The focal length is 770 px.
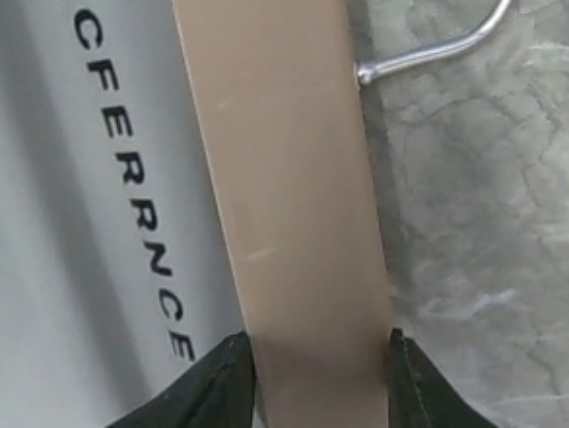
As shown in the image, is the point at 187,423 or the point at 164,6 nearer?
the point at 187,423

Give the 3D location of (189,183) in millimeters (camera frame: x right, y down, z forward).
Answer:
(-18, -6, 150)

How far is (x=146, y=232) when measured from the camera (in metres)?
0.154

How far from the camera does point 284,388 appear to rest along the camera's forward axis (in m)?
0.143

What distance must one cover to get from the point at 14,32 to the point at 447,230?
0.293 ft

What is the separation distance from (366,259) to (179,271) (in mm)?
41

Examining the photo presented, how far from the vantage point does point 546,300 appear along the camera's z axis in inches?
6.08

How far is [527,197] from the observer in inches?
5.82

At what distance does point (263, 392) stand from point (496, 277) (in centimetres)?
5.3

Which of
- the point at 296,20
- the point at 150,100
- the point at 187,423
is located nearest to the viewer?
the point at 187,423

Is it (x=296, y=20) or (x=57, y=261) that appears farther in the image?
(x=57, y=261)

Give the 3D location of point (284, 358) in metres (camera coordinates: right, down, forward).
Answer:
(0.000, 0.027, 0.141)

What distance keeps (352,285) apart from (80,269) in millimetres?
58

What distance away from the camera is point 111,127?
14.9 cm

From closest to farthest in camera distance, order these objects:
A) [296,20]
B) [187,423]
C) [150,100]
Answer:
[187,423] → [296,20] → [150,100]

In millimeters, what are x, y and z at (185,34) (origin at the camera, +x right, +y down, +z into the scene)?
(-15, -28, 123)

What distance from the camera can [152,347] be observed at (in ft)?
0.536

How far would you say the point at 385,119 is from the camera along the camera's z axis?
0.145 meters

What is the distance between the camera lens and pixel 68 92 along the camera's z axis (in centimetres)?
14.8

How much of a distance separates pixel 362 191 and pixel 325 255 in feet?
0.043

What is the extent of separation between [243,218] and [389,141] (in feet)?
0.111

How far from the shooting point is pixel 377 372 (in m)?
0.144

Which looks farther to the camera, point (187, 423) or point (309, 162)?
point (309, 162)
